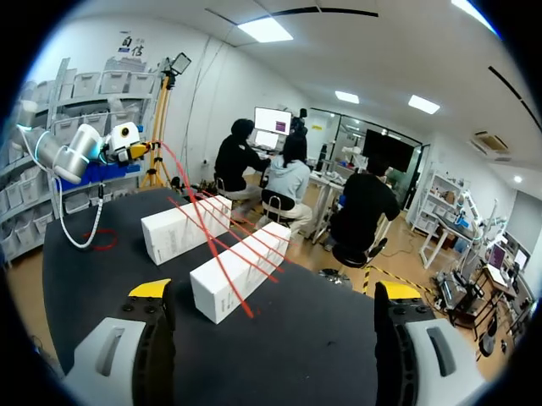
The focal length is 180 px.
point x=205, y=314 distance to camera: 1.0 feet.
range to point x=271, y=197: 5.0 feet.
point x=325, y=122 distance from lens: 18.1 feet.
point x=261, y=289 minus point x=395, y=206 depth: -2.7 feet.
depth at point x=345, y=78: 8.9 feet.
